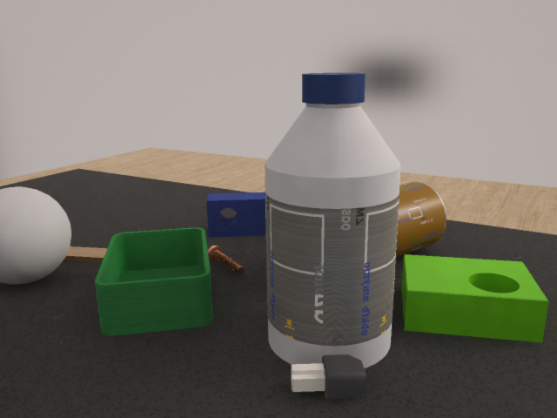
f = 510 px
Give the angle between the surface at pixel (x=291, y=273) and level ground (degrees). 90
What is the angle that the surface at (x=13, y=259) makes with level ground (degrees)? 79
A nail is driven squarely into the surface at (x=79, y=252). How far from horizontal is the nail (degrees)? 88
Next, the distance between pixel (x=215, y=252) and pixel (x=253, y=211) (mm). 66
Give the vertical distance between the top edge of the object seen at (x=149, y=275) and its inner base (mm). 29
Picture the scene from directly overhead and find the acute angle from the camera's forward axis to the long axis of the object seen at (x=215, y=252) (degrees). 33
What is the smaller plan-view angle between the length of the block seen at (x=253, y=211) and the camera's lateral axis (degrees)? 4
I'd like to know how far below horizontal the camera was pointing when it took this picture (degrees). 17
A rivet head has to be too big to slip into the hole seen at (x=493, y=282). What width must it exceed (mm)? 27
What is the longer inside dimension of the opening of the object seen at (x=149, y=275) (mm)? 84
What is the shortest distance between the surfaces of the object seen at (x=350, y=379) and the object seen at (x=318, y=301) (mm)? 4
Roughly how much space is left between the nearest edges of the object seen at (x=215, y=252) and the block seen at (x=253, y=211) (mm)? 48
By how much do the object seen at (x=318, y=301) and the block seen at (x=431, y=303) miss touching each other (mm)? 10
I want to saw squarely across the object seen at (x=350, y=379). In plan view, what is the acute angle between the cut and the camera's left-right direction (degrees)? 88
